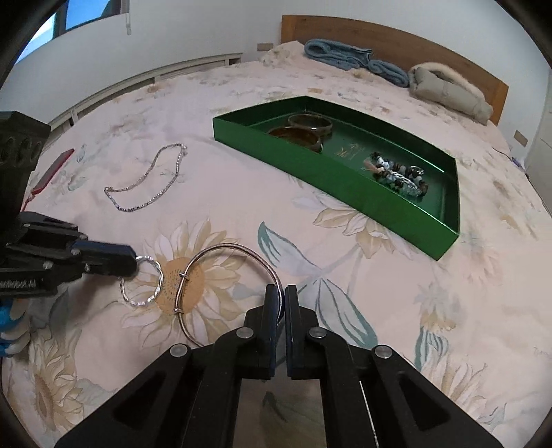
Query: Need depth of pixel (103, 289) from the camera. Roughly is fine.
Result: 118 mm
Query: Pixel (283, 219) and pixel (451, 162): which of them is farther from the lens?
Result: Pixel (451, 162)
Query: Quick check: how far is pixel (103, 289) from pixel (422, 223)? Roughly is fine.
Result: 256 mm
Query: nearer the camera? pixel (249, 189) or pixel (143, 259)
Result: Pixel (143, 259)
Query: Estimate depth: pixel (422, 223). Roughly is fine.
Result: 143 mm
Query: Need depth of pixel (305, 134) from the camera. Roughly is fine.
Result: 257 mm
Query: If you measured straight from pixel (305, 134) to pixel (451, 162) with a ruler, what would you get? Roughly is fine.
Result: 239 mm
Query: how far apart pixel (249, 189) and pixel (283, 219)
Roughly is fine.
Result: 48 mm
